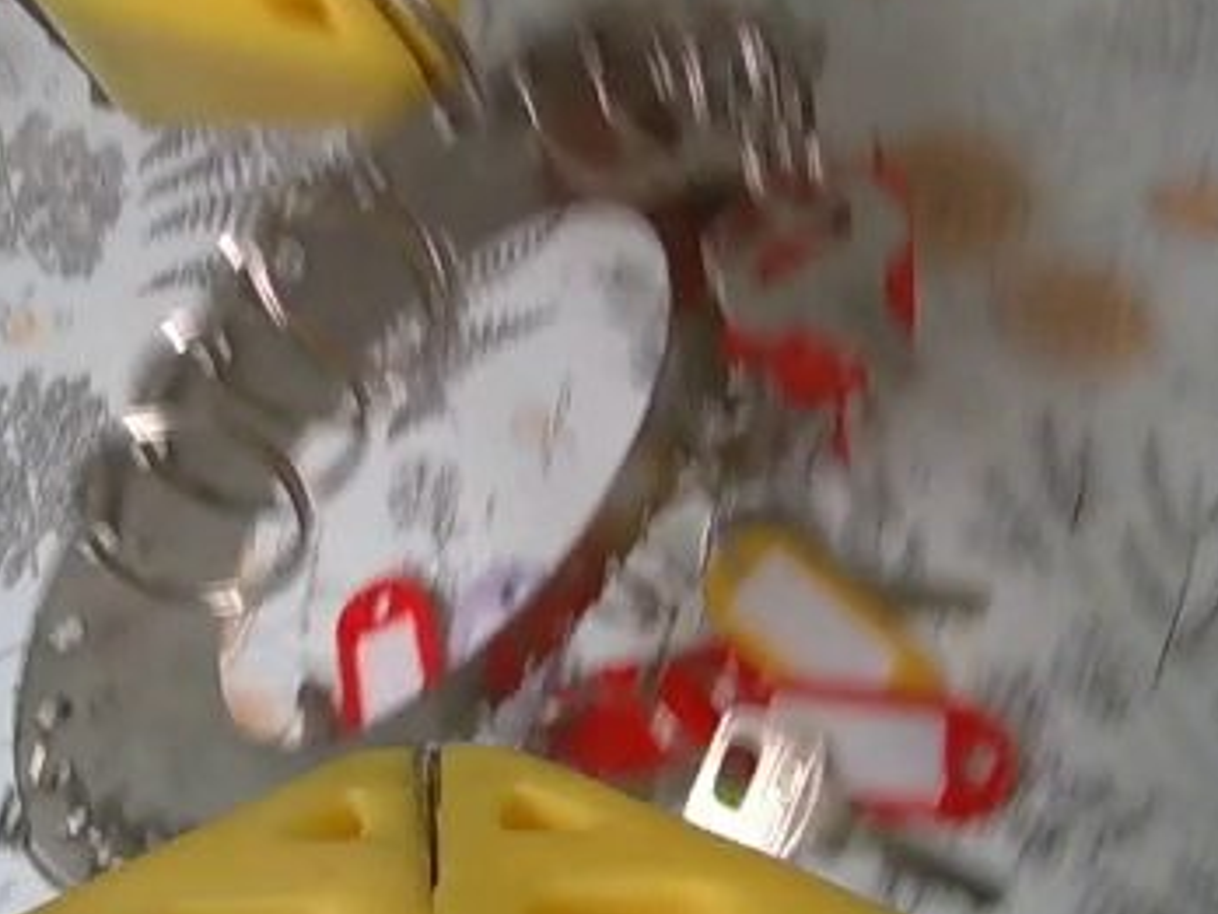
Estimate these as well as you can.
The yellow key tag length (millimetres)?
39 mm

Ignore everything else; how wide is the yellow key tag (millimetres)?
23 mm

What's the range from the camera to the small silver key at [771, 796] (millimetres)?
245 mm

